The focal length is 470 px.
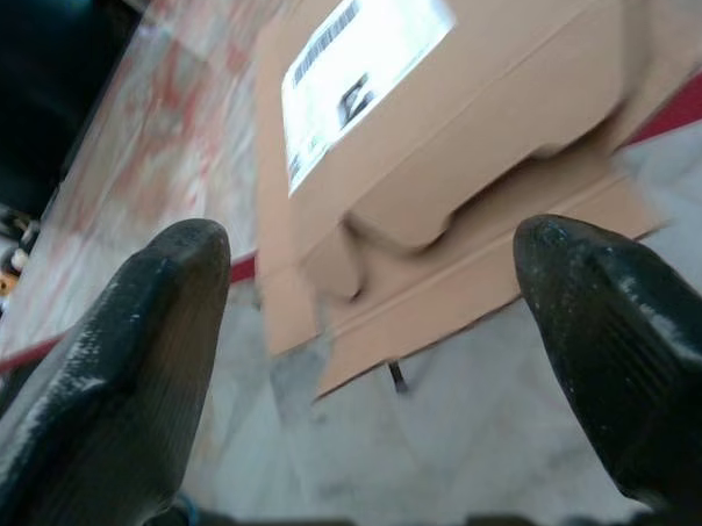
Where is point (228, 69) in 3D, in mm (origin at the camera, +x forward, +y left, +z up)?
(380, 100, 158)

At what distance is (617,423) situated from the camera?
0.224 ft

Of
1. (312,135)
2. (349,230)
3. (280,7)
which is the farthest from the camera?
(280,7)

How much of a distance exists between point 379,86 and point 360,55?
0.031 meters

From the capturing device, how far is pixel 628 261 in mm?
68

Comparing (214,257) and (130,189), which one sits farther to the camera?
(130,189)

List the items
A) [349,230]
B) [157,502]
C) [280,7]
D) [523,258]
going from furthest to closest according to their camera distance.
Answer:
[280,7], [349,230], [523,258], [157,502]

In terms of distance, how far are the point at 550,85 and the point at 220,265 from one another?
0.092 m

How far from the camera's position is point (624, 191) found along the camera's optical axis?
105 millimetres

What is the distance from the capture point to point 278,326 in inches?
7.14

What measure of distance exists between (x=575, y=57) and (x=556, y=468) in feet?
2.816

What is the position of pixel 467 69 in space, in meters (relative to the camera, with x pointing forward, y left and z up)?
(0.143, -0.035, 0.059)

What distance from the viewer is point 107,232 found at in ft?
1.474

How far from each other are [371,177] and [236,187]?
136 mm

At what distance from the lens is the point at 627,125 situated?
0.109 m

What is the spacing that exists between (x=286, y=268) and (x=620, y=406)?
13.9 centimetres

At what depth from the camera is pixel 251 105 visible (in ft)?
1.013

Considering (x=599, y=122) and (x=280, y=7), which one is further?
(x=280, y=7)

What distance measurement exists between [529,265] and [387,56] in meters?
0.127

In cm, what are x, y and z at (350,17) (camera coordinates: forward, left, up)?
(22.8, 0.0, 11.9)

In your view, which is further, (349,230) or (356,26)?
(356,26)

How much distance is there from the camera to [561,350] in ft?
0.269

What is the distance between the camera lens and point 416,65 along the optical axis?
167mm
